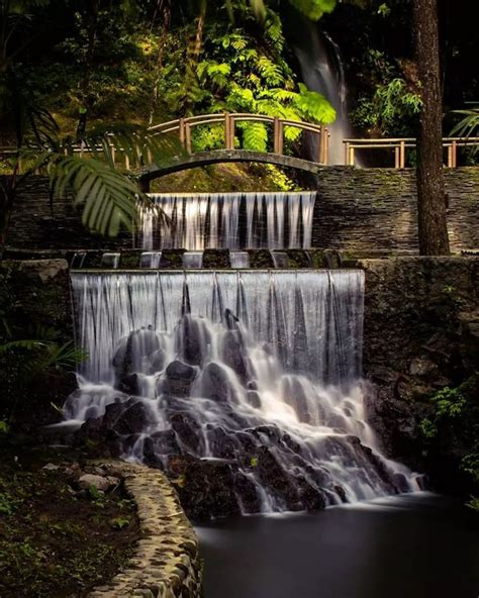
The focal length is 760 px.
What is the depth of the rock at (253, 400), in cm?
972.7
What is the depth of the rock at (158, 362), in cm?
1000.8
